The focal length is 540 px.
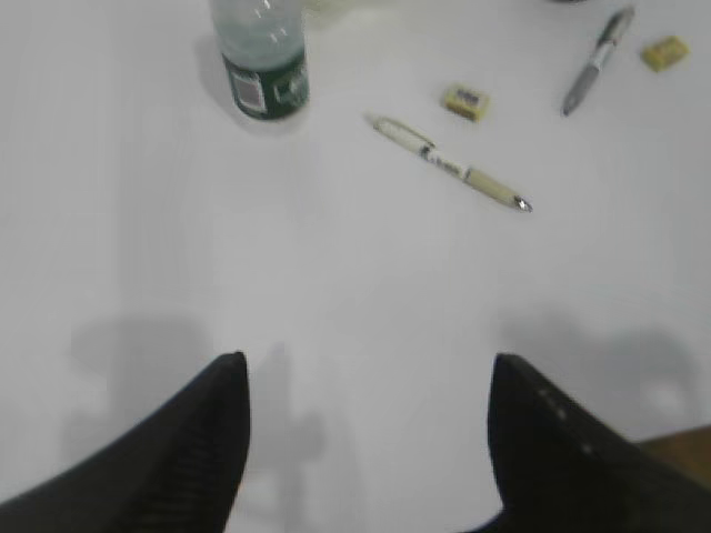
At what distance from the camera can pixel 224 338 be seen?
36.7cm

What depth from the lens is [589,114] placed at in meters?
0.452

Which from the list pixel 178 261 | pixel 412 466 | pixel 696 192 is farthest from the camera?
pixel 696 192

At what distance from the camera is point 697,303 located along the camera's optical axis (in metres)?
0.382

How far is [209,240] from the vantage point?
398 mm

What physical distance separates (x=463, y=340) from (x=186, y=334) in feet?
0.612

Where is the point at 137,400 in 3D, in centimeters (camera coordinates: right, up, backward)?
(-13.9, -9.8, -34.9)

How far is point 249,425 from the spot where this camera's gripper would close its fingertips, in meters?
0.026

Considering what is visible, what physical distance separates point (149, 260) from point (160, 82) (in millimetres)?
164

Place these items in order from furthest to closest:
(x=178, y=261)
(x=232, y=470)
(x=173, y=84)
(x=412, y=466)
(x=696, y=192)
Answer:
(x=173, y=84) > (x=696, y=192) > (x=178, y=261) > (x=412, y=466) > (x=232, y=470)

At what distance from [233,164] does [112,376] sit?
176mm

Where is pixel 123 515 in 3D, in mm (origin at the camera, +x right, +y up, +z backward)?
(-27, -31, -63)

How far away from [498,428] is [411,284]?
0.274m

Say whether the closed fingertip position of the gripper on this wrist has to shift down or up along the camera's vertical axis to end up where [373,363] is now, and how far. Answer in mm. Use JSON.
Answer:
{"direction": "down", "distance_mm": 42}

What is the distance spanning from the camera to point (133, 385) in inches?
13.88

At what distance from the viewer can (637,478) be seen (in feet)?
0.239

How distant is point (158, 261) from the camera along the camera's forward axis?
391 mm

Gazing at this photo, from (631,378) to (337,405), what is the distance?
0.631ft

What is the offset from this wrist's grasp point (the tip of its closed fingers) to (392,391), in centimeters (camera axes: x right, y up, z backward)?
(2.1, -5.8, -23.3)

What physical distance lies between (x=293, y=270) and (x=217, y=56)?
8.44 inches

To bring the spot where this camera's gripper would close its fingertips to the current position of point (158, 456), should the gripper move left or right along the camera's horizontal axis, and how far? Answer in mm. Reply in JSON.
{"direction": "left", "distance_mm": 31}

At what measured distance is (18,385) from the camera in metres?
0.352

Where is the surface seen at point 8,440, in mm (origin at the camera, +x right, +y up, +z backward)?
(-213, -119, -337)

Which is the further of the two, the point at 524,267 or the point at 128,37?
the point at 128,37

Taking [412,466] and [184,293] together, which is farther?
[184,293]

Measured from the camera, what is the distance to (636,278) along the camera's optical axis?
1.278ft

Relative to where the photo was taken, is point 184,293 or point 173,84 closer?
point 184,293
